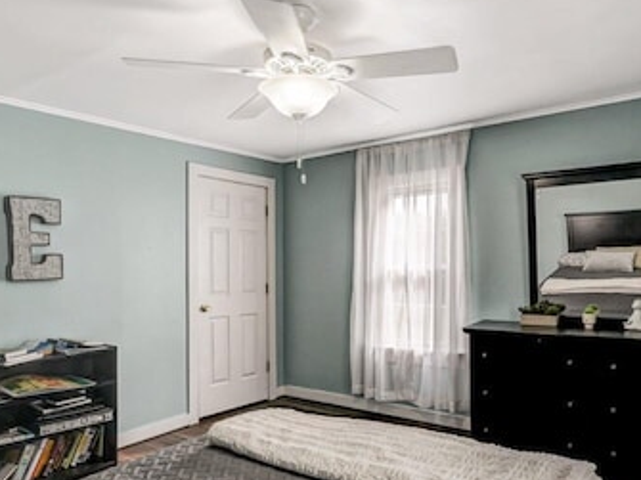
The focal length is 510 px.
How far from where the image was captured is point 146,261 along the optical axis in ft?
13.8

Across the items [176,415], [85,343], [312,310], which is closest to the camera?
[85,343]

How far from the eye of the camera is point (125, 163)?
162 inches

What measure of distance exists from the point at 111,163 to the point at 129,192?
0.80 feet

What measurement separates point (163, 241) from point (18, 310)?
117cm

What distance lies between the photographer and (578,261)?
11.3ft

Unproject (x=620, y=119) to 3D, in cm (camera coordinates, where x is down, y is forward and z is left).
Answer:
(-81, 339, -205)

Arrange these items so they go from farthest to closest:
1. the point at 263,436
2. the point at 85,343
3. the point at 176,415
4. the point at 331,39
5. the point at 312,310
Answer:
1. the point at 312,310
2. the point at 176,415
3. the point at 85,343
4. the point at 331,39
5. the point at 263,436

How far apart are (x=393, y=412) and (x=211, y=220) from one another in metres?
2.35

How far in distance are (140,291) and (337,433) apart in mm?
2623

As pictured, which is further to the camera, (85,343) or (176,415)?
(176,415)

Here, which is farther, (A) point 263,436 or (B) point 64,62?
(B) point 64,62

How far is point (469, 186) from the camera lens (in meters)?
4.07

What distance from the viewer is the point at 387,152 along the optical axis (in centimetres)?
449

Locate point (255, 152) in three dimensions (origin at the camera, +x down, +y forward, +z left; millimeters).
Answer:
(-818, 4973, 597)

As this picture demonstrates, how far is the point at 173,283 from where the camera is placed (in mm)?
4362

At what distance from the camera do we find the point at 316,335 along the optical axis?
16.5 feet

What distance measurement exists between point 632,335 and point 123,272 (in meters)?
3.58

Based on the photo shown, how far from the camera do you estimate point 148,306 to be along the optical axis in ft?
13.7

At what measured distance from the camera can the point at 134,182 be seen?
13.6 feet

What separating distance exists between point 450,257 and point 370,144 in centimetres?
128

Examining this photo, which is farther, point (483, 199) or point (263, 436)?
point (483, 199)

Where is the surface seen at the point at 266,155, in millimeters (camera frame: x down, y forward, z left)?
(-810, 5139, 505)
